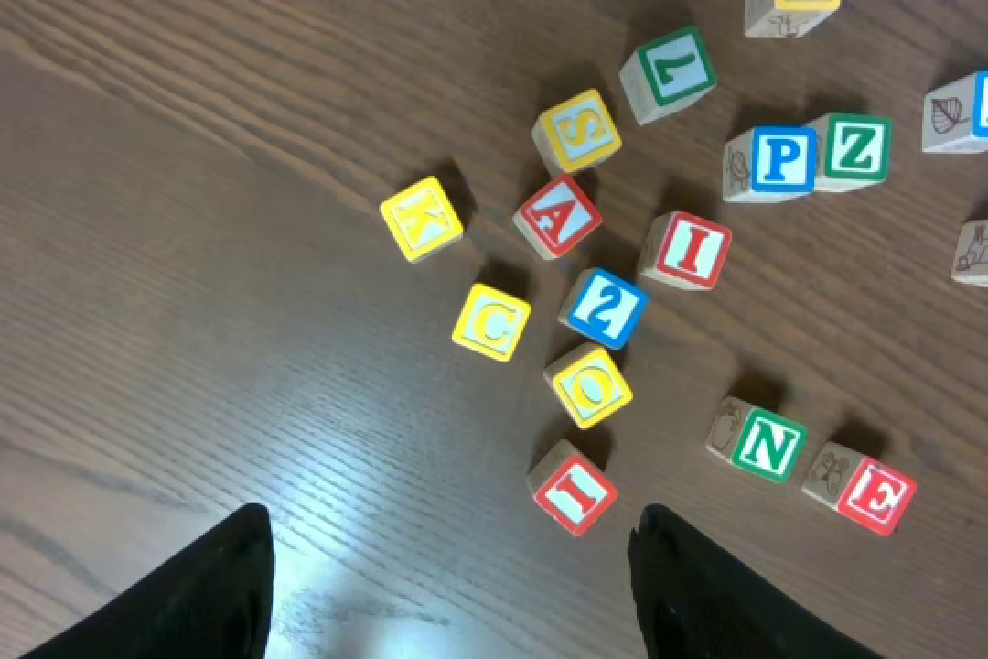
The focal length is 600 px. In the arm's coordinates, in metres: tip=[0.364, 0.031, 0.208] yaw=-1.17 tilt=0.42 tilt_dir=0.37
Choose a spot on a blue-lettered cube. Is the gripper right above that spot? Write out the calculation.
Blue-lettered cube: pixel (602, 308)
Going straight down, the gripper lands at: (439, 379)
Gap right in the picture ≈ 0.076 m
Gap up in the picture ≈ 0.038 m
Picture right, in the arm's axes = (cos(yaw), sin(yaw)) = (cos(-1.17), sin(-1.17)) = (0.390, -0.921)
Picture up, in the arm's axes = (-sin(yaw), cos(yaw)) = (0.921, 0.390)
Move = gap right × picture right + gap up × picture up = 0.076 × (0.390, -0.921) + 0.038 × (0.921, 0.390) = (0.065, -0.055) m
New position = tip + move = (0.364, 0.031) + (0.065, -0.055) = (0.429, -0.024) m
Length of the move = √(0.065² + (-0.055)²) = 0.085 m
Lined up (within 0.02 m)? 0.085 ≥ 0.02, so no
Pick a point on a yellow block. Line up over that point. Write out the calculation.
Yellow block: pixel (419, 216)
Going straight down, the gripper lands at: (439, 379)
Gap right in the picture ≈ -0.010 m
Gap up in the picture ≈ 0.080 m
Picture right, in the arm's axes = (cos(yaw), sin(yaw)) = (cos(-1.17), sin(-1.17)) = (0.390, -0.921)
Picture up, in the arm's axes = (-sin(yaw), cos(yaw)) = (0.921, 0.390)
Move = gap right × picture right + gap up × picture up = -0.010 × (0.390, -0.921) + 0.080 × (0.921, 0.390) = (0.070, 0.040) m
New position = tip + move = (0.364, 0.031) + (0.070, 0.040) = (0.434, 0.071) m
Length of the move = √(0.070² + 0.040²) = 0.081 m
Lined up to begin with (within 0.02 m)? 0.081 ≥ 0.02, so no
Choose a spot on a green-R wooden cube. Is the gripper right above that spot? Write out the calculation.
Green-R wooden cube: pixel (855, 134)
Going straight down, the gripper lands at: (439, 379)
Gap right in the picture ≈ 0.191 m
Gap up in the picture ≈ 0.119 m
Picture right, in the arm's axes = (cos(yaw), sin(yaw)) = (cos(-1.17), sin(-1.17)) = (0.390, -0.921)
Picture up, in the arm's axes = (-sin(yaw), cos(yaw)) = (0.921, 0.390)
Move = gap right × picture right + gap up × picture up = 0.191 × (0.390, -0.921) + 0.119 × (0.921, 0.390) = (0.184, -0.130) m
New position = tip + move = (0.364, 0.031) + (0.184, -0.130) = (0.548, -0.099) m
Length of the move = √(0.184² + (-0.130)²) = 0.225 m
Lined up (within 0.02 m)? 0.225 ≥ 0.02, so no
